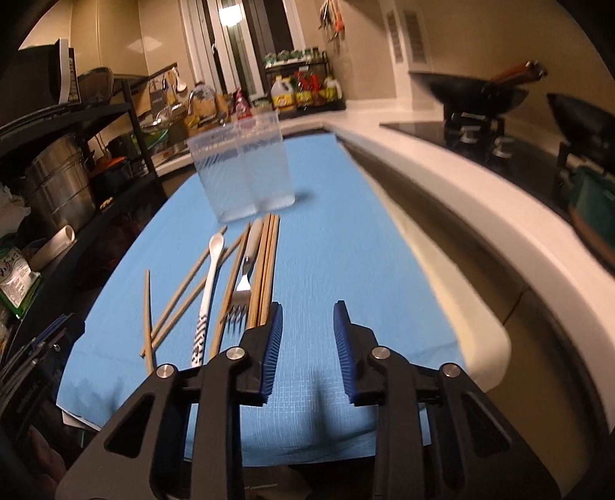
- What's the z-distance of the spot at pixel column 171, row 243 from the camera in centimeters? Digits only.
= 37.3
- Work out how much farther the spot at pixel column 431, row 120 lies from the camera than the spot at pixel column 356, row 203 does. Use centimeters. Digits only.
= 27.1
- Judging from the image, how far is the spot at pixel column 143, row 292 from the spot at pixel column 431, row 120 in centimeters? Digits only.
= 89.0
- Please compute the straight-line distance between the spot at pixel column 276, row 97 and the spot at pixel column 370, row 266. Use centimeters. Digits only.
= 132.8
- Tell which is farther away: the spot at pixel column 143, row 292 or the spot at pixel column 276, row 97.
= spot at pixel column 276, row 97
